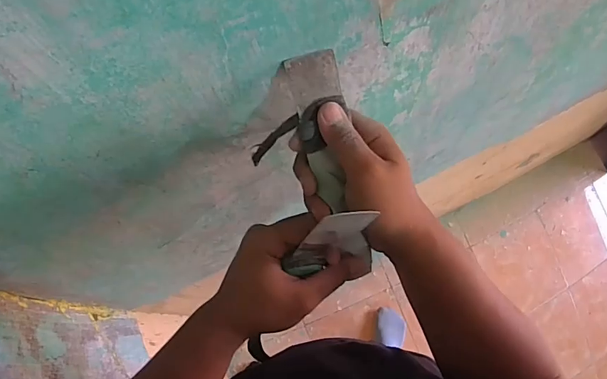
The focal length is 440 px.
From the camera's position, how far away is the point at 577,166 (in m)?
1.417

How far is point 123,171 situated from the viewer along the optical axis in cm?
31.9

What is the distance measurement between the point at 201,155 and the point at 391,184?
0.524ft

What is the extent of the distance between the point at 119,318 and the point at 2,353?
1.106 ft

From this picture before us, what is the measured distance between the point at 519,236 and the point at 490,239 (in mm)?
114

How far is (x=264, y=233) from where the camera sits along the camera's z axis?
0.329 m

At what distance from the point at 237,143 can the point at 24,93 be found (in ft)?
0.621

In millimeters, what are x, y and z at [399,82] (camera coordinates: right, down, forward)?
(90, -96, 386)

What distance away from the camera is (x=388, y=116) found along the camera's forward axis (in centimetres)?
44.3

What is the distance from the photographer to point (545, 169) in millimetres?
1416

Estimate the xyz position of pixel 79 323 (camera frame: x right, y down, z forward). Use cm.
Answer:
(-33.2, 20.6, 57.8)

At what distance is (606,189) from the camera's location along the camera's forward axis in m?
1.373

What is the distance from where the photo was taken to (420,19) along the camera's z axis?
299 millimetres

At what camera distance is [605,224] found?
1332 millimetres

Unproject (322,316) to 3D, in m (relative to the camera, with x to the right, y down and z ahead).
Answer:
(0.066, 0.385, 1.309)

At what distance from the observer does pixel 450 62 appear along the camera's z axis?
1.279ft
